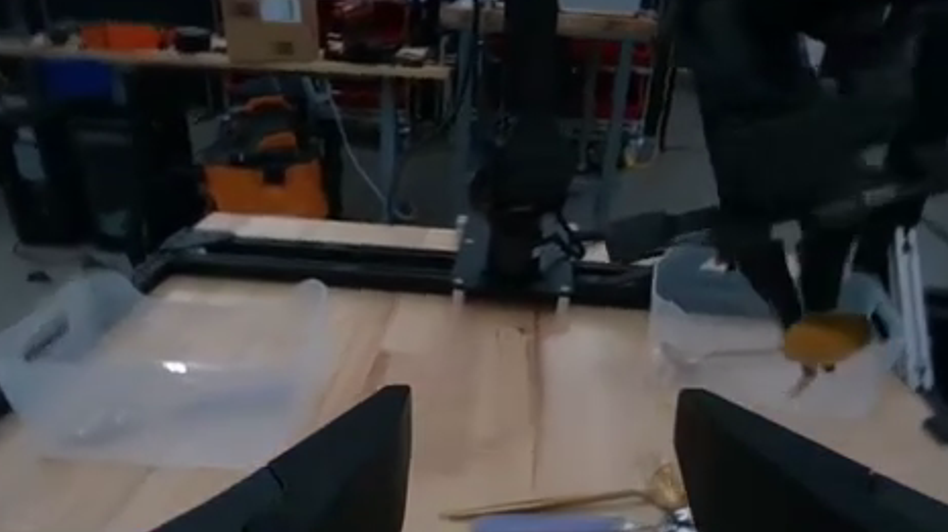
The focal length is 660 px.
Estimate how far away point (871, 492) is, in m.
0.070
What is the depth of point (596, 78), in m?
3.545
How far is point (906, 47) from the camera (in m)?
0.292
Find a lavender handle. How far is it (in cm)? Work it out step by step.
Location: (498, 526)
Opposite edges: (474, 526), (628, 526)
Span in pixels = 628 - 474 = 154 px
Actual span ≈ 9.8 cm
Depth = focal length · actual span / span in pixels = 660 · 9.8 / 154 = 42.0 cm
